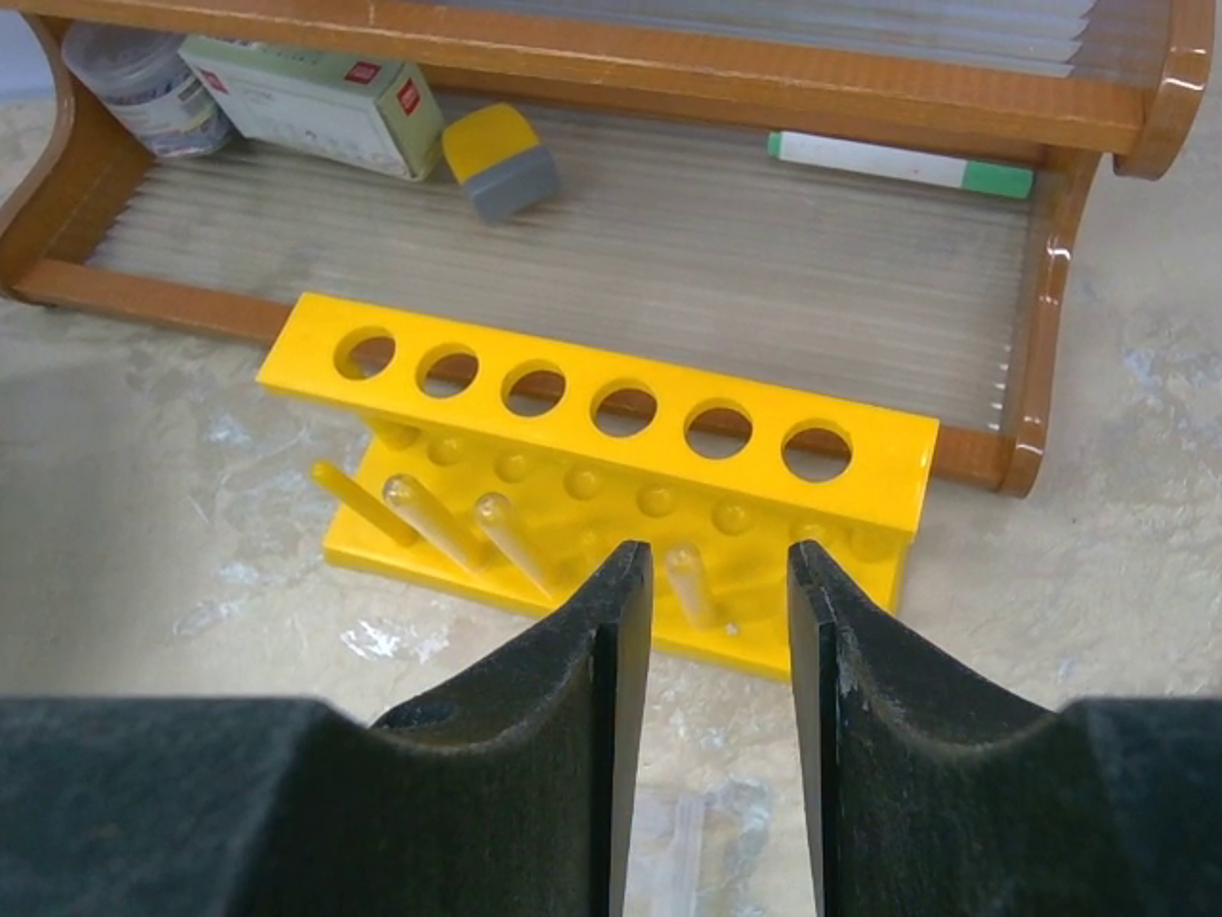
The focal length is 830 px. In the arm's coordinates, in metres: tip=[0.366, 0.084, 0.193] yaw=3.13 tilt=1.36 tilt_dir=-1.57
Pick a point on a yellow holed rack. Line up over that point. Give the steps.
Yellow holed rack: pixel (495, 497)
Spot straight below the gripper: (767, 726)
Gap right in the picture ≈ -0.080 m
Gap up in the picture ≈ 0.056 m
Picture right, in the arm's axes = (cos(yaw), sin(yaw)) = (cos(3.13), sin(3.13)) = (-1.000, 0.012)
Picture up, in the arm's axes = (-sin(yaw), cos(yaw)) = (-0.012, -1.000)
Move = gap right × picture right + gap up × picture up = -0.080 × (-1.000, 0.012) + 0.056 × (-0.012, -1.000) = (0.079, -0.057) m
New position = tip + move = (0.366, 0.084) + (0.079, -0.057) = (0.445, 0.027) m
Length of the move = √(0.079² + (-0.057)²) = 0.097 m
Lined up already (within 0.02 m)? 0.097 ≥ 0.02, so no
